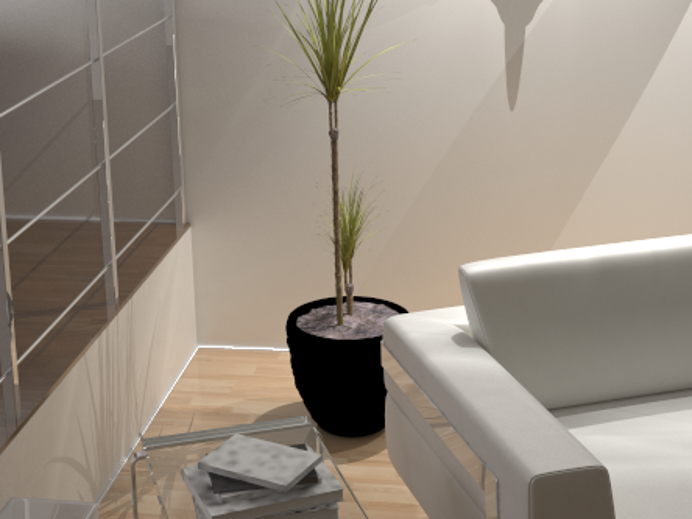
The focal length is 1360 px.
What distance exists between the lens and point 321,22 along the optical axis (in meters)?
3.81

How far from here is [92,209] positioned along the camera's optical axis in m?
4.72

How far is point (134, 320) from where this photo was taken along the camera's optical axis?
409 centimetres

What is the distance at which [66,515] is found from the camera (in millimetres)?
2780

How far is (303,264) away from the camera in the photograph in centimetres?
467

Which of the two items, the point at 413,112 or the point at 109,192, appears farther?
the point at 413,112

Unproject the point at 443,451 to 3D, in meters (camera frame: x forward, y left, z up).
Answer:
(3.16, -0.21, -0.42)

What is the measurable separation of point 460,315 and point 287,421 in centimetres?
51

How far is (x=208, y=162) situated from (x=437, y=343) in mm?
1556

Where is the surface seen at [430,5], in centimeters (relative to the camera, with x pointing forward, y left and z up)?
(431, -27, 81)

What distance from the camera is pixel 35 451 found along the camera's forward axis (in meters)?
3.33

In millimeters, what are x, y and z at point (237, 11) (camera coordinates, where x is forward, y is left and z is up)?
(4412, 354, 811)

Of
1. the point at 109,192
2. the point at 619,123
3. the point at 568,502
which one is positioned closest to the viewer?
the point at 568,502

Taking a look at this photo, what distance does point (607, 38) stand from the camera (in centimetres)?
427

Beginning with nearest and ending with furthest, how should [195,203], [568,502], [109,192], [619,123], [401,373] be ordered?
[568,502] < [401,373] < [109,192] < [619,123] < [195,203]

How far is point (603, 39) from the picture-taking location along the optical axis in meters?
4.27

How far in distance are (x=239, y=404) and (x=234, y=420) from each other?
4.3 inches

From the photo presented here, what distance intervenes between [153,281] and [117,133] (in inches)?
24.8

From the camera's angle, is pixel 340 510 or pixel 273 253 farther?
pixel 273 253

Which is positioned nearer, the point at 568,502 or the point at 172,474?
the point at 568,502

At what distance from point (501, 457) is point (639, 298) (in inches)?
30.5

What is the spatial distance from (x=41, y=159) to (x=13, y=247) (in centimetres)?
37

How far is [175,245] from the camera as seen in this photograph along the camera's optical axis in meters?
4.50
